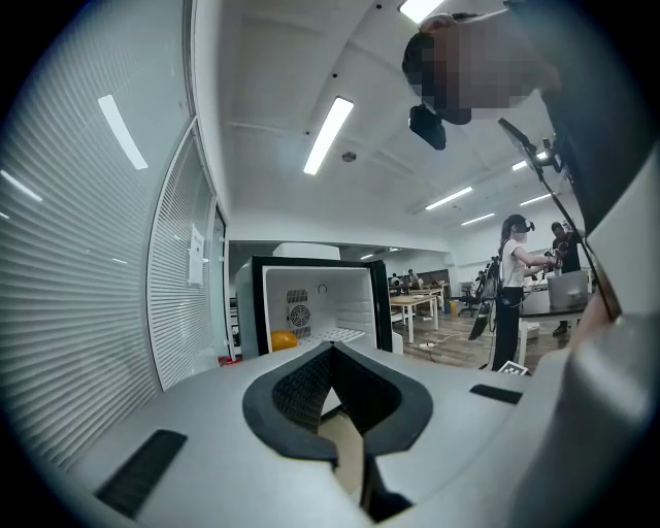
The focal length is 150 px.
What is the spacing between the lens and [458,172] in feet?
9.230

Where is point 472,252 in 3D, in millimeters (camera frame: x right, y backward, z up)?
(5273, -4562, 558)

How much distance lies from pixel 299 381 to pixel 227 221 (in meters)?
2.953

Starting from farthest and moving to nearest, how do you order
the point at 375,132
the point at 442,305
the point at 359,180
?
the point at 442,305
the point at 359,180
the point at 375,132

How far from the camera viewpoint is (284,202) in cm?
302.9

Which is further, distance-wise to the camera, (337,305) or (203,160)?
(203,160)

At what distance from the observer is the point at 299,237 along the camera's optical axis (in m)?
3.064

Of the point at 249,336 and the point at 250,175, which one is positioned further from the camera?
the point at 250,175

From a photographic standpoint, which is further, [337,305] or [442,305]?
[442,305]

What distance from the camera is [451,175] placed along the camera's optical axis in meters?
2.961

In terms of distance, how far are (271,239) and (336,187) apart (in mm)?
1961

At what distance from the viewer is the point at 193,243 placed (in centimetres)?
107.5

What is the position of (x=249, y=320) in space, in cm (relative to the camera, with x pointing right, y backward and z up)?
(-19.4, -34.1, -12.8)

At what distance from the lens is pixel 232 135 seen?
174.1cm

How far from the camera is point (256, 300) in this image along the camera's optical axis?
0.304m

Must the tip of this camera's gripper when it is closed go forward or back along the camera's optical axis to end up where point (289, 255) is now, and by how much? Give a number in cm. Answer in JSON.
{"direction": "forward", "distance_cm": 32.4}

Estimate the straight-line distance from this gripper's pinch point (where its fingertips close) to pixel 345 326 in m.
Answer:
0.563

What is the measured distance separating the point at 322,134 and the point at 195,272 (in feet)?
6.464

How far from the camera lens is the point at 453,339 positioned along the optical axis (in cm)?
218.1

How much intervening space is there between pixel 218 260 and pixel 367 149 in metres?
3.241

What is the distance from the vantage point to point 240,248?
3.263 metres

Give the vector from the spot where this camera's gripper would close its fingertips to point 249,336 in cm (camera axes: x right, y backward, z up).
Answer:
(-21.3, -24.3, -12.4)

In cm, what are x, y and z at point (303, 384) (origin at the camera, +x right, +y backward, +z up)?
(-1.5, -7.5, -6.6)

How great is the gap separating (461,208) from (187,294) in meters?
6.496

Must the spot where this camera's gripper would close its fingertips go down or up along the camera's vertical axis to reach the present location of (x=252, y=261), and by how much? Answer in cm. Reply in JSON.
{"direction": "up", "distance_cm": 6.6}

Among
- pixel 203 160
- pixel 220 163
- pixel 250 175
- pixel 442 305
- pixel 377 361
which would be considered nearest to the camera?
pixel 377 361

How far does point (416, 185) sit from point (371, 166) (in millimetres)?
1397
